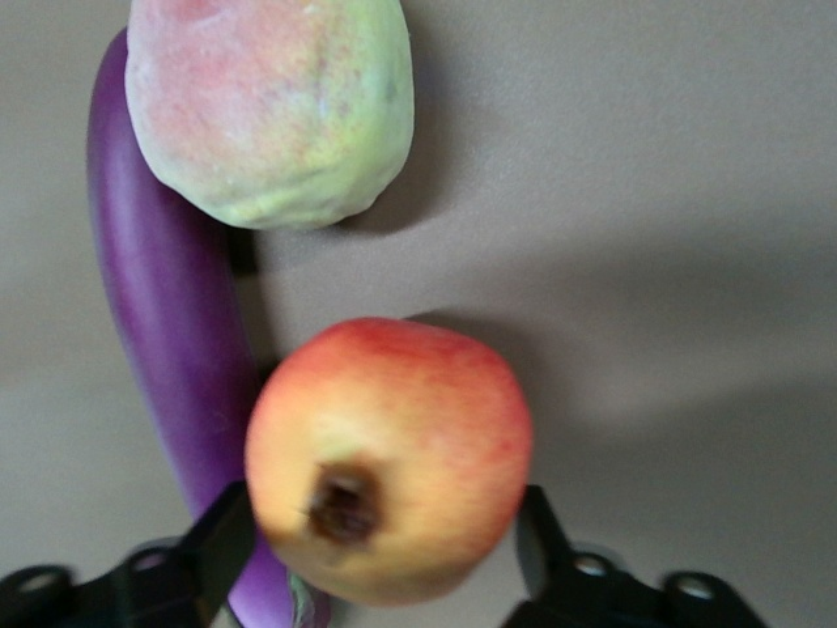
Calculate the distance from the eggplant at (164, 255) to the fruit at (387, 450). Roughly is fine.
10cm.
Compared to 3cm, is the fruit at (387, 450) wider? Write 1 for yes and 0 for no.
1
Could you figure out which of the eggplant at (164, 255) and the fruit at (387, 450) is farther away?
The eggplant.
